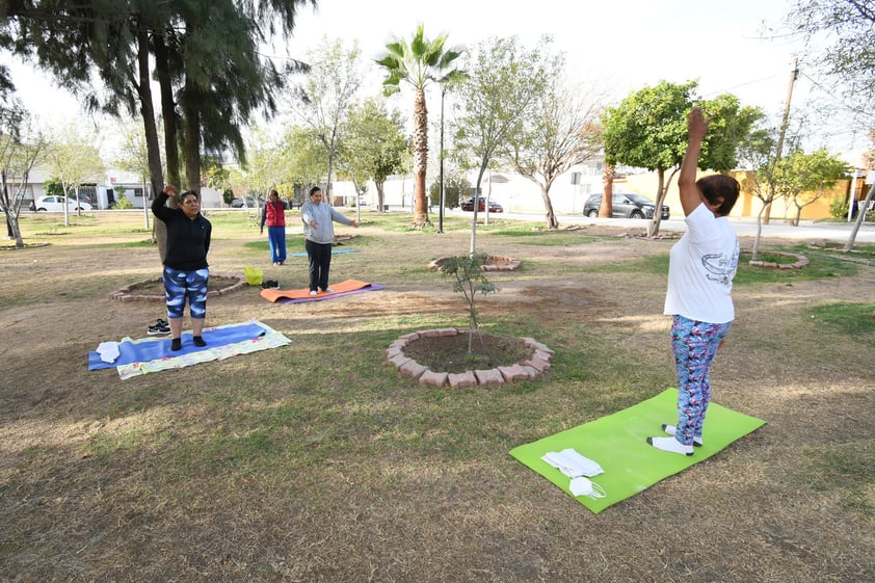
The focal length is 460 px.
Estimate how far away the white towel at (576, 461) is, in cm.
256.8
